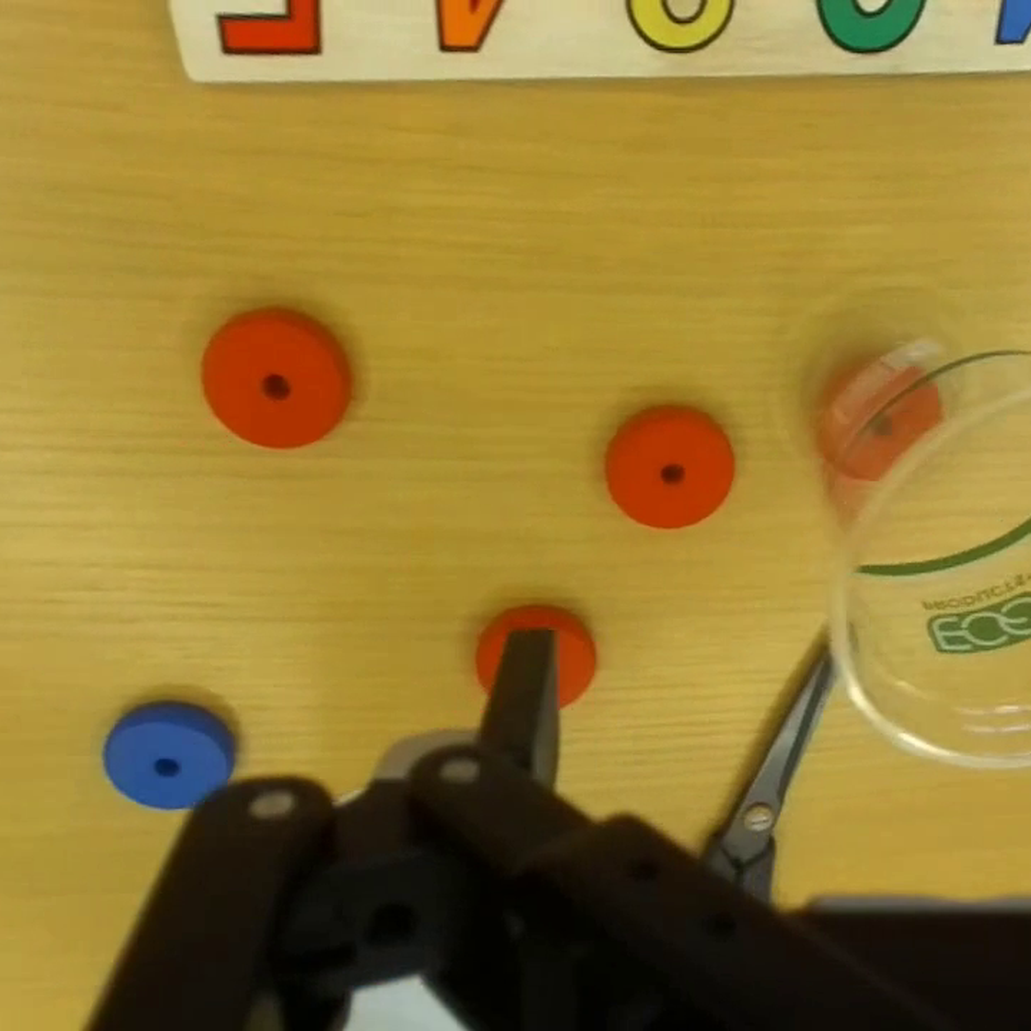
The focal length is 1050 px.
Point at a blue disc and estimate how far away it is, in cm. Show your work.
Position in the image: (175, 748)
Edge pixels: (103, 744), (234, 765)
Size in the image = √((234 - 103)² + (765 - 744)²) = 133 px
Real size ≈ 3.9 cm
Depth = focal length · real size / size in the image = 1050 · 3.9 / 133 = 30.8 cm
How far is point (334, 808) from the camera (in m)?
0.110
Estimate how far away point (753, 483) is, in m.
0.317
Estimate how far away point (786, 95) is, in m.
0.263
